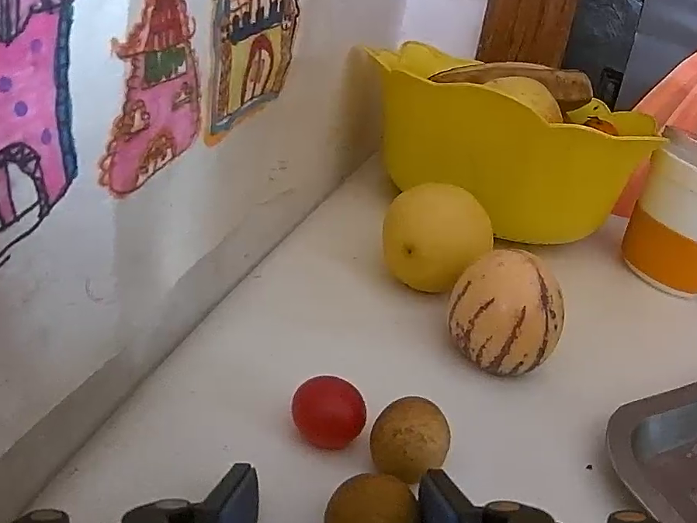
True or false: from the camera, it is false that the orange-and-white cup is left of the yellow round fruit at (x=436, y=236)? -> True.
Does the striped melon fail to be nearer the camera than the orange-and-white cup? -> No.
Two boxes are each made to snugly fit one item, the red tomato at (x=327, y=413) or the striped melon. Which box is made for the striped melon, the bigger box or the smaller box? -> The bigger box.
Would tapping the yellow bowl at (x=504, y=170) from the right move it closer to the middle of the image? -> Yes.
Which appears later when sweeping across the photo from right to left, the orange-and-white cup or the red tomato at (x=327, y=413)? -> The red tomato.
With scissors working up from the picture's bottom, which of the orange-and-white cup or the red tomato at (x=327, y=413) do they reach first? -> The red tomato.
